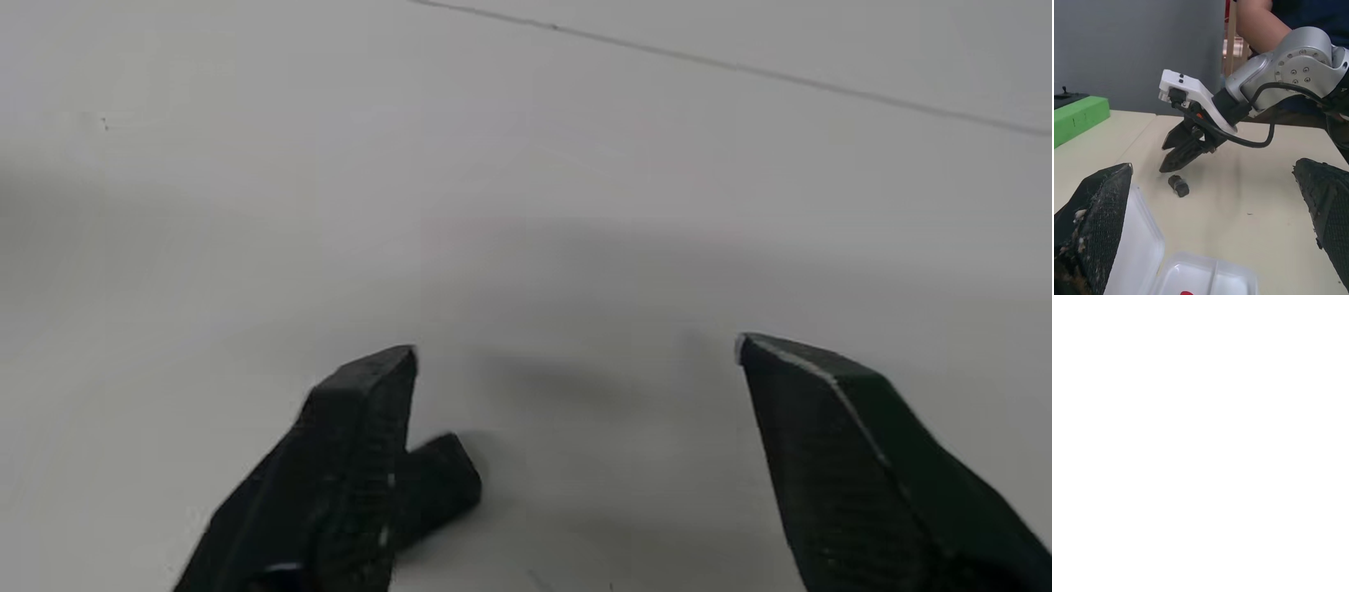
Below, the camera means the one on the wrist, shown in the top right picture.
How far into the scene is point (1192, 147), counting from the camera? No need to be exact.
31 centimetres

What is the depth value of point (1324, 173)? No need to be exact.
8 centimetres

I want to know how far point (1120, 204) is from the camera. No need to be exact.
9 centimetres

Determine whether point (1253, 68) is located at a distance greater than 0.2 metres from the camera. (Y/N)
Y

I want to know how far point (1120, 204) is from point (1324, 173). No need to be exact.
7 centimetres

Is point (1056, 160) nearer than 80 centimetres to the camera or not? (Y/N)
Y

